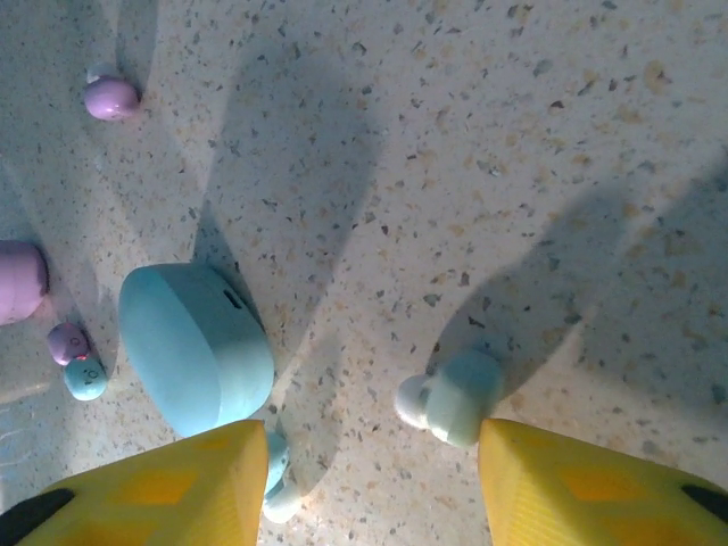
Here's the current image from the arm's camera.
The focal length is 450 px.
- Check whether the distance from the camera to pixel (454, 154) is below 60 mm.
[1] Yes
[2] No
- 2
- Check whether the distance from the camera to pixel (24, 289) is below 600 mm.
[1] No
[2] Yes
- 2
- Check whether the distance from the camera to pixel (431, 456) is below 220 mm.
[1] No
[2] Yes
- 2
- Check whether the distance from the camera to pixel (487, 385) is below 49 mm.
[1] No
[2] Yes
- 1
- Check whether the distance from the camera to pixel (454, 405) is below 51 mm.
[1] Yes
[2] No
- 2
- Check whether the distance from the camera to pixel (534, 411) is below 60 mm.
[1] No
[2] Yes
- 1
